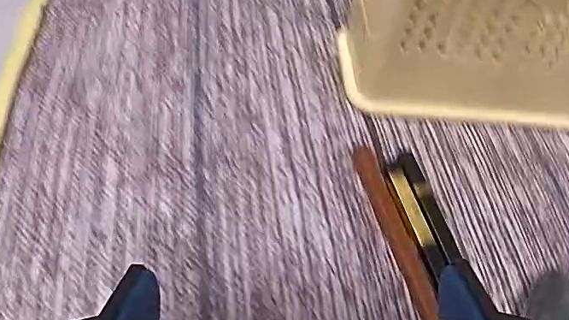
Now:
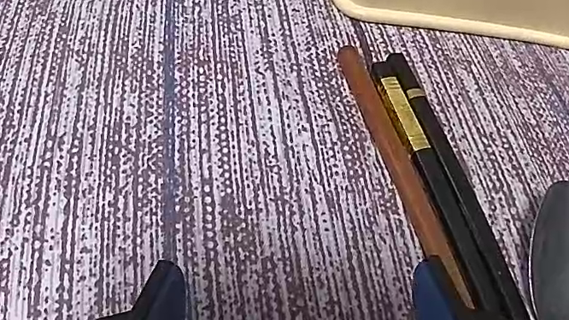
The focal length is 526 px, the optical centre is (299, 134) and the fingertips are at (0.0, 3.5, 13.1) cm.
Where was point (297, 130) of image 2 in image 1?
[316, 227]
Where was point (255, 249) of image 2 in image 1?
out of view
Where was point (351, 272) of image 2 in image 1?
out of view
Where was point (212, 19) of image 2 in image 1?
[236, 117]
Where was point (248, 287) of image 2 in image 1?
out of view
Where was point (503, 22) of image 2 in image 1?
[503, 109]
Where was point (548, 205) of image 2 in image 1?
[538, 291]
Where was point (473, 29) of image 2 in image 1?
[475, 118]
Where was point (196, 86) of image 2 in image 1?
[225, 186]
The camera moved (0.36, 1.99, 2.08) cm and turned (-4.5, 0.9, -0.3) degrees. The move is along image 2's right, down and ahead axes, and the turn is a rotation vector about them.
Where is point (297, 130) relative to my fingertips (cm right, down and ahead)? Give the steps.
In image 1: (316, 227)
Lens distortion: small
Without the rotation = (316, 227) rotated by (4.5, -0.9, 0.3) degrees = (307, 185)
Parallax in y = 185 − 130 = 55 px
Pixels from centre = 185 − 134 = 51 px
Depth = (focal length × move down − pixels from centre × move ahead) ÷ parallax = (526 × 1.99 − 51 × 2.08) ÷ 55 = (1046.74 − 106.08) ÷ 55 = 940.66 ÷ 55 = 17.1 cm
Right of the camera = (x − centre x) × depth ÷ focal length = (297 − 299) × 17.1 ÷ 526 = -0.1 cm
Down from the camera = (y − centre y) × depth ÷ focal length = (130 − 134) × 17.1 ÷ 526 = -0.1 cm
Offset = (right, down, depth) − fingertips = (-0.1, -0.1, 17.1) − (0.0, 3.5, 13.1) = (-0.1, -3.6, 4.0) cm
Between the fingers? no
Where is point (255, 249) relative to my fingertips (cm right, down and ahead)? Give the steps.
In image 1: out of view, so can't triangulate
Depth ≈ 14.2 cm
Right of the camera = (x − centre x) × depth ÷ focal length = (255 − 299) × 14.2 ÷ 526 = -1.2 cm
Down from the camera = (y − centre y) × depth ÷ focal length = (249 − 134) × 14.2 ÷ 526 = 3.1 cm
Offset = (right, down, depth) − fingertips = (-1.2, 3.1, 14.2) − (0.0, 3.5, 13.1) = (-1.2, -0.4, 1.1) cm
Between the fingers? maybe
